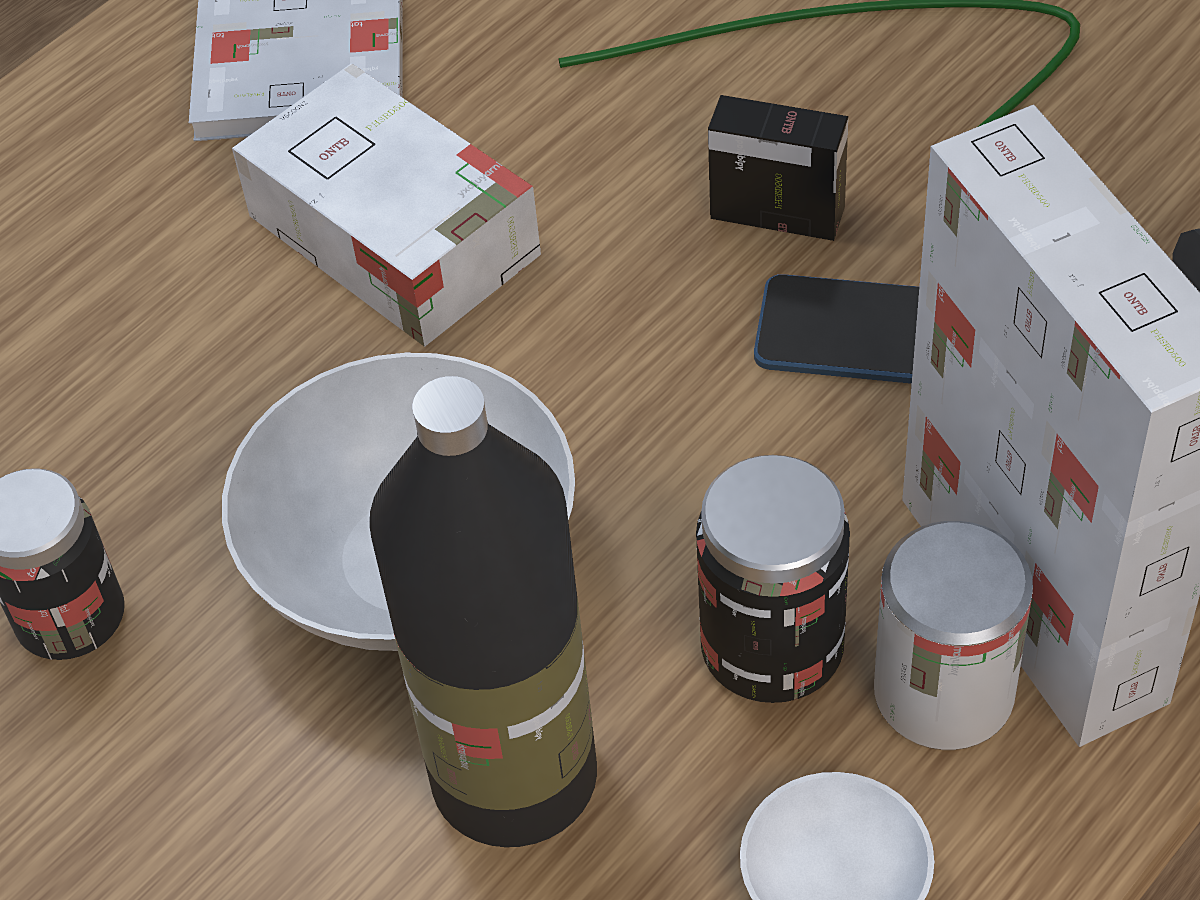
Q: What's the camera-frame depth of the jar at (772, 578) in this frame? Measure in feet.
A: 3.7
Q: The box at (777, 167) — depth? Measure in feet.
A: 4.5
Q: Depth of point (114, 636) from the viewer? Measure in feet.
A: 4.2
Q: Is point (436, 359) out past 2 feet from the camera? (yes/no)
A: Yes
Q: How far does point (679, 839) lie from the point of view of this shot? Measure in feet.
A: 3.8
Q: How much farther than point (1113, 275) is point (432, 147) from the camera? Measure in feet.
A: 1.3
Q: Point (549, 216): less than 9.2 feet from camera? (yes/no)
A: Yes
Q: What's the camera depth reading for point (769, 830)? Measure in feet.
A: 3.8
